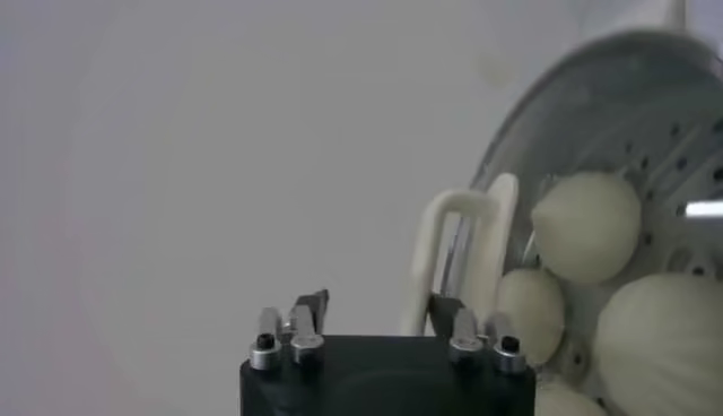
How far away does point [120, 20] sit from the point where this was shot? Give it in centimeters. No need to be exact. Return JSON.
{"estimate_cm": 58}

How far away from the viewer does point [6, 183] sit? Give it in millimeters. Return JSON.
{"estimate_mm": 539}

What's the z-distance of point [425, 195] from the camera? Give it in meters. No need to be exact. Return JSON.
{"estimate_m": 0.58}

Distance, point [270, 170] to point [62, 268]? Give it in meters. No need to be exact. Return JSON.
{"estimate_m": 0.33}

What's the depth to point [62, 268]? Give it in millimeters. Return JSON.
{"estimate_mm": 535}

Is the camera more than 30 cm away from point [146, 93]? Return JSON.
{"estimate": true}

